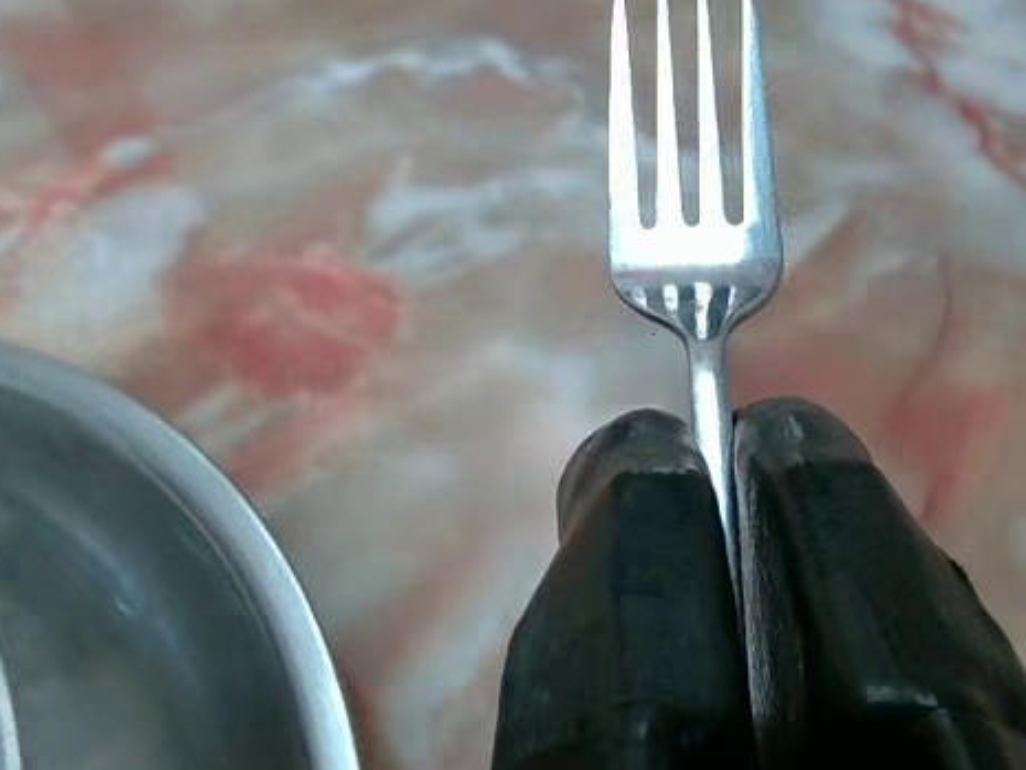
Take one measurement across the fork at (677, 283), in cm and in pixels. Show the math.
Real size ≈ 2.3 cm
Opposite edges: (614, 285), (777, 282)
Apparent size = √((777 - 614)² + (285 - 282)²) = 163 px
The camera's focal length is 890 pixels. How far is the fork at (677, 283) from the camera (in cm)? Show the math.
Distance from the camera = focal length × real size / apparent size = 890 × 2.3 / 163 = 12.6 cm
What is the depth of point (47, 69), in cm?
24.4
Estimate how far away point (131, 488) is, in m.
0.126
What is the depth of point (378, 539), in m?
0.149
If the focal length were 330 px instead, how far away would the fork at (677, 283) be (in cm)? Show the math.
Distance from the camera = focal length × real size / apparent size = 330 × 2.3 / 163 = 4.7 cm
